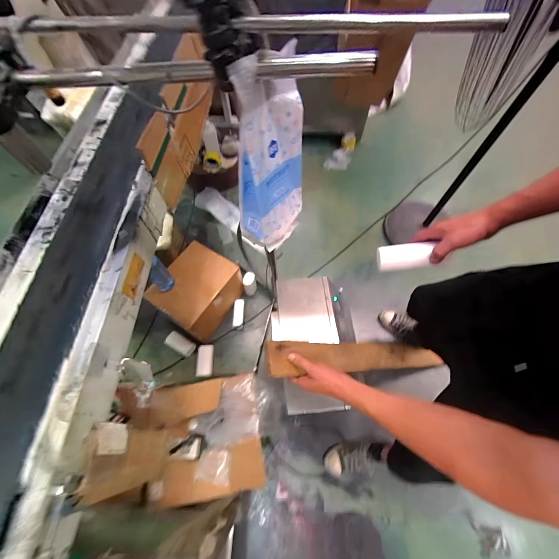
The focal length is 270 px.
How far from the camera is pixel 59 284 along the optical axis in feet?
1.787

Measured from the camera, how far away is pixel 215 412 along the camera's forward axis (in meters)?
0.884

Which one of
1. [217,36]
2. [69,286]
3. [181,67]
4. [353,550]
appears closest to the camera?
[217,36]

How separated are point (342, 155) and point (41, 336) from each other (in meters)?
2.086

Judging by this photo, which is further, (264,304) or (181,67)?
(264,304)

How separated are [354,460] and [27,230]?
1257 mm

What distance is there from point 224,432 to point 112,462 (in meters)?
0.429

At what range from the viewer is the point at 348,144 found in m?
2.026

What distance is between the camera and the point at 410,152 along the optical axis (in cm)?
211.1

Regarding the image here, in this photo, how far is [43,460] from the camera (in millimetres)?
410

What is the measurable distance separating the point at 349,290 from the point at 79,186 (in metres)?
1.118

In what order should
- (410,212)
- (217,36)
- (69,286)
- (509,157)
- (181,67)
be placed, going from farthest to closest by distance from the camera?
(410,212) > (509,157) > (69,286) > (181,67) > (217,36)

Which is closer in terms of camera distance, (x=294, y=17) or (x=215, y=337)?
(x=294, y=17)

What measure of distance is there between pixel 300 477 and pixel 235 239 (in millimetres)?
1201

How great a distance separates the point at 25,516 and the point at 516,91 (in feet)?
5.363

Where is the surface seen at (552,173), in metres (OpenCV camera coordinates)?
(0.412, -0.160, 0.407)

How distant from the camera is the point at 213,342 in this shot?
124.9cm

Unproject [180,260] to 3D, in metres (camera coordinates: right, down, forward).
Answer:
(-0.439, -0.084, 1.195)

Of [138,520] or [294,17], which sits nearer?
[294,17]

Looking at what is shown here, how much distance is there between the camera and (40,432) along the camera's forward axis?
1.402ft

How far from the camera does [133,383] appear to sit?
684 millimetres

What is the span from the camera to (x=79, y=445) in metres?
0.449

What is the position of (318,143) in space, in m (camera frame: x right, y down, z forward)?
(0.275, -0.971, 1.924)
